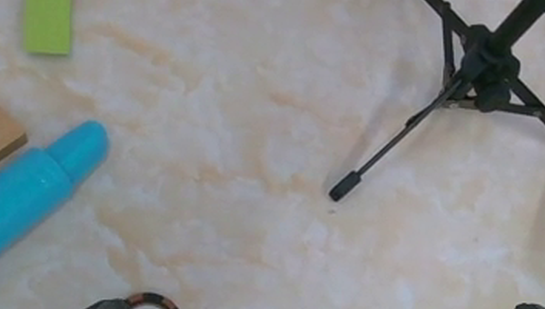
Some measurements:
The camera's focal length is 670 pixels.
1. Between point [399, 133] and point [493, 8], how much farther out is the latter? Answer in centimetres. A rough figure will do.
7 cm
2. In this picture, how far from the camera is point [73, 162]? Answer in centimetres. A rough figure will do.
36 cm
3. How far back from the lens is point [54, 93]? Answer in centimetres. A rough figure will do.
40 cm
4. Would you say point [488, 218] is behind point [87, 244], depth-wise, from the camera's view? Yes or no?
yes
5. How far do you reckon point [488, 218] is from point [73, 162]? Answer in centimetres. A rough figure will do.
26 cm
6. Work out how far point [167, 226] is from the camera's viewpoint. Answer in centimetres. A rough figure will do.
38 cm
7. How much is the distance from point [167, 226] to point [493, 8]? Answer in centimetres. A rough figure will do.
30 cm
